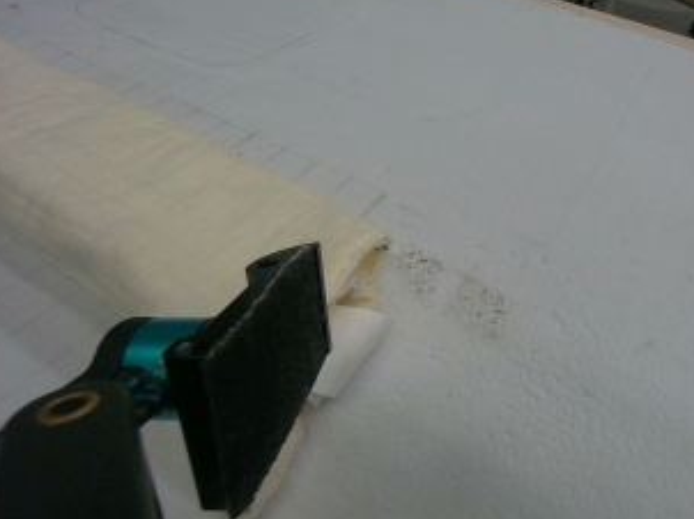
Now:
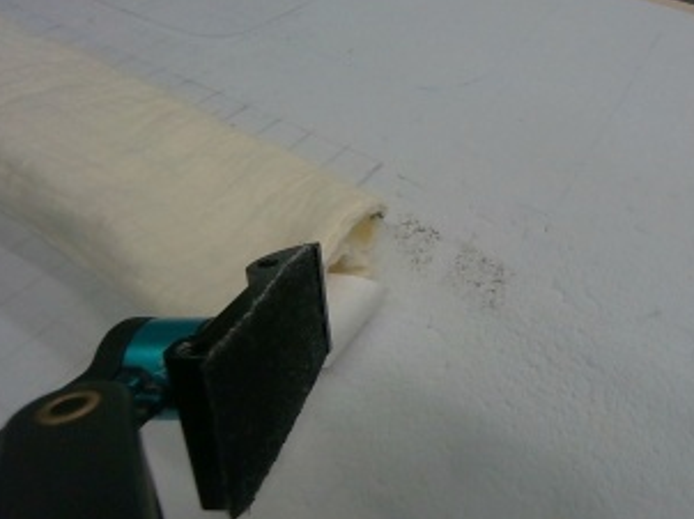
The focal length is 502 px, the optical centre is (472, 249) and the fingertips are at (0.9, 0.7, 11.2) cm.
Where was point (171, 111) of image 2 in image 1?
[181, 142]
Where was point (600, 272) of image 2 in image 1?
[597, 302]
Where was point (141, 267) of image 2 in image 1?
[157, 300]
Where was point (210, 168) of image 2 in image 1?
[221, 201]
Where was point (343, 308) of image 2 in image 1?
[350, 339]
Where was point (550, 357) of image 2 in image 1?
[549, 386]
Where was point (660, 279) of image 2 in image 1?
[654, 309]
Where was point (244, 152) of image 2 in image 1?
[253, 184]
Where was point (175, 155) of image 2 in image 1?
[187, 187]
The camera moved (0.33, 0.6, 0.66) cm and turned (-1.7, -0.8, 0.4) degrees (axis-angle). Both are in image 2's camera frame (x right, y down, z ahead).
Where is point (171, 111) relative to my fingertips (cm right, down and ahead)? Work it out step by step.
Match in image 1: (181, 142)
Lens distortion: small
Without the rotation = (181, 142) rotated by (1.7, 0.8, -0.4) degrees = (188, 129)
Shift in y = 129 - 111 = 18 px
Pixels from centre = 129 - 249 = -120 px
Depth = (focal length × move down - pixels from centre × move ahead) / shift = (502 × 0.6 - (-120) × 0.66) / 18 = (301.2 - (-79.2)) / 18 = 380.4 / 18 = 21.1 cm
Right of the camera ≈ -12.8 cm
Down from the camera ≈ -5.9 cm
Offset = (right, down, depth) - fingertips = (-12.8, -5.9, 21.1) - (0.9, 0.7, 11.2) = (-13.7, -6.6, 9.9) cm
Between the fingers? no
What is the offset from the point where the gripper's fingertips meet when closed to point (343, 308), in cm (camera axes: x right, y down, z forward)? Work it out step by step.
Match in image 1: (350, 339)
Lens distortion: small
Without the rotation = (350, 339) rotated by (1.7, 0.8, -0.4) degrees = (359, 324)
Shift in x = 359 - 343 = 16 px
Pixels from centre = 359 - 472 = -113 px
Depth = (focal length × move right - pixels from centre × move ahead) / shift = (502 × 0.33 - (-113) × 0.66) / 16 = (165.66 - (-74.58)) / 16 = 240.24 / 16 = 15.0 cm
Right of the camera = (x - centre x) × depth / focal length = (343 - 472) × 15.0 / 502 = -3.9 cm
Down from the camera = (y - centre y) × depth / focal length = (308 - 249) × 15.0 / 502 = 1.8 cm
Offset = (right, down, depth) - fingertips = (-3.9, 1.8, 15.0) - (0.9, 0.7, 11.2) = (-4.8, 1.1, 3.8) cm
Between the fingers? no
